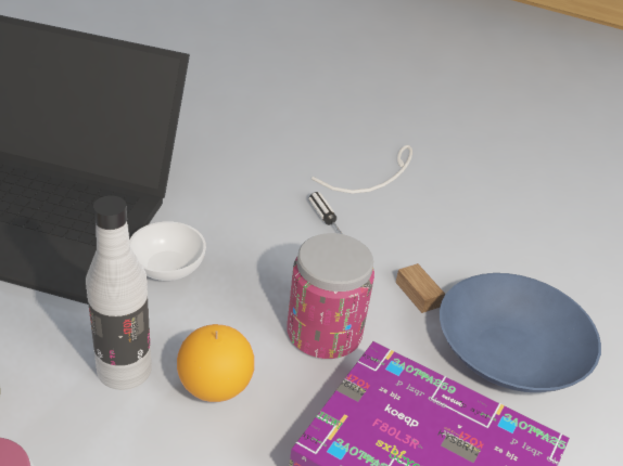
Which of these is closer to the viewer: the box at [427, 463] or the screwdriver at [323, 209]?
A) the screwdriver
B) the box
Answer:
B
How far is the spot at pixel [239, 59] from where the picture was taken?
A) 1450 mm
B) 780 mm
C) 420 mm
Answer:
A
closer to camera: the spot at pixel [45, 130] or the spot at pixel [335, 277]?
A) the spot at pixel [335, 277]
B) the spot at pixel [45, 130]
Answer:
A
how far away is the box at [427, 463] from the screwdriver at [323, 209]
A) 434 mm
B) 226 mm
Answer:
A
